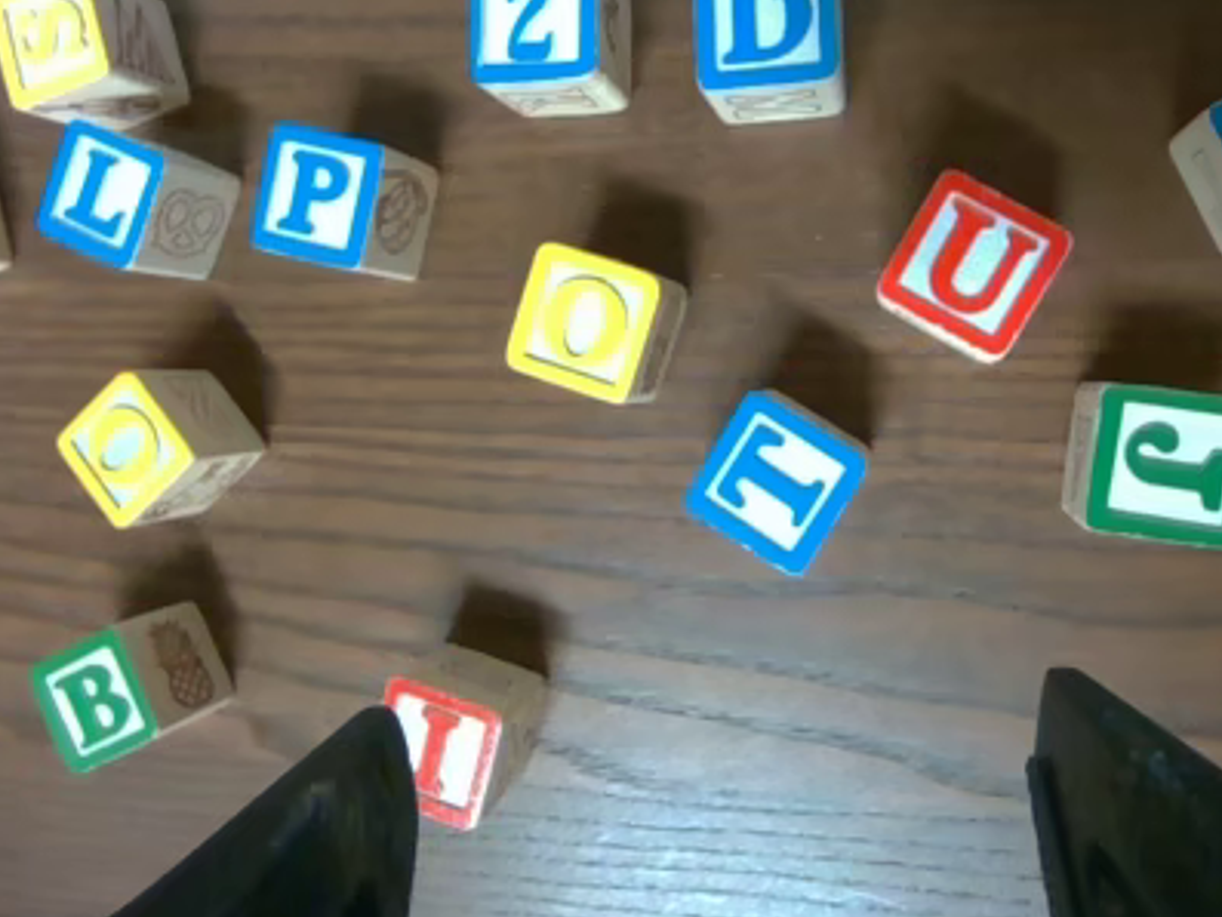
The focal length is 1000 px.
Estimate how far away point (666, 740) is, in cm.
25.3
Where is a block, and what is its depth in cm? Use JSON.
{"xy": [983, 250], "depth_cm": 20.5}
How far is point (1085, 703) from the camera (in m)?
0.085
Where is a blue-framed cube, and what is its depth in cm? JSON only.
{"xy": [783, 472], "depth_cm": 21.4}
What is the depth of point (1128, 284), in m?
0.228
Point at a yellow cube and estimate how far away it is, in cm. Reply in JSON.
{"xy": [598, 321], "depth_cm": 22.1}
